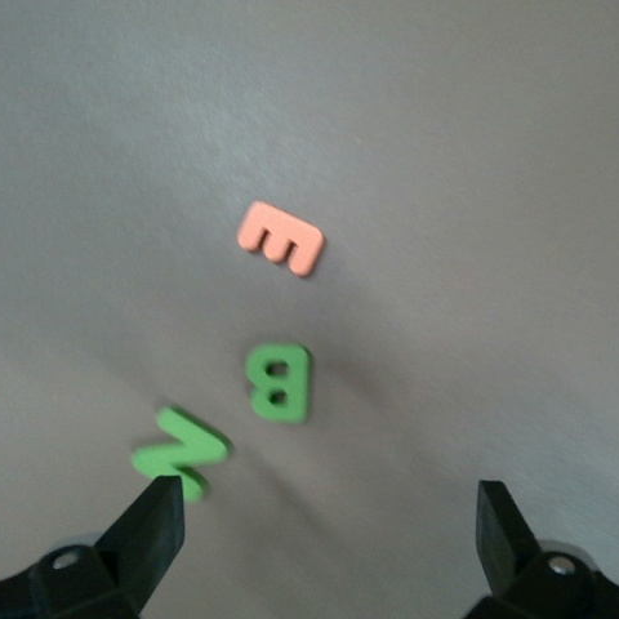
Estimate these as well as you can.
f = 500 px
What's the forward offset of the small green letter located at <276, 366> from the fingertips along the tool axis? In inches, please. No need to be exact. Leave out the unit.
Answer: 2
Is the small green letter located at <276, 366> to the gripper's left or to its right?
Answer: left
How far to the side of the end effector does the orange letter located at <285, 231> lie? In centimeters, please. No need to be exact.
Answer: 2 left
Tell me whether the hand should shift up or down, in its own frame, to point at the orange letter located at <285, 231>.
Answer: up
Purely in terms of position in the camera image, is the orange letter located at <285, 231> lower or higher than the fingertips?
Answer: higher
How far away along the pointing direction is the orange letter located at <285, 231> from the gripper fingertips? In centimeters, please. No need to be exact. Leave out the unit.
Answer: 5
